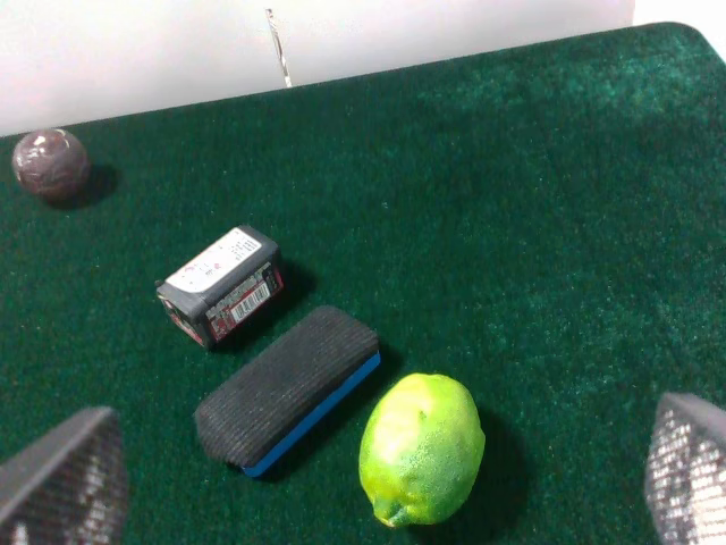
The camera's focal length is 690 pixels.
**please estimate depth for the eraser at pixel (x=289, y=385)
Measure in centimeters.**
roughly 41 centimeters

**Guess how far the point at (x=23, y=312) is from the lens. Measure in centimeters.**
roughly 52 centimeters

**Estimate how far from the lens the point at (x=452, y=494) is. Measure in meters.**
roughly 0.34 meters

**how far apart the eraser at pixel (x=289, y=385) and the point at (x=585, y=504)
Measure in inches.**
roughly 7 inches

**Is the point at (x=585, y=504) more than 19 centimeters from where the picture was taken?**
yes

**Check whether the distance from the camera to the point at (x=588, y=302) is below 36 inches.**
yes

